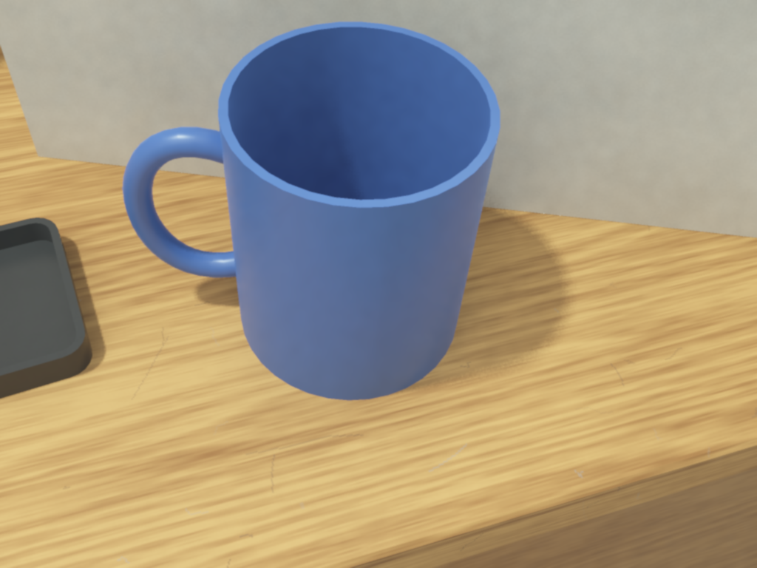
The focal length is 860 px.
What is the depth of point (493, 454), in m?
0.312
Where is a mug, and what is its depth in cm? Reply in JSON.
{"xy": [327, 257], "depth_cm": 25.9}
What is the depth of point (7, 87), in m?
0.422
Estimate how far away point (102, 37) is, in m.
0.338
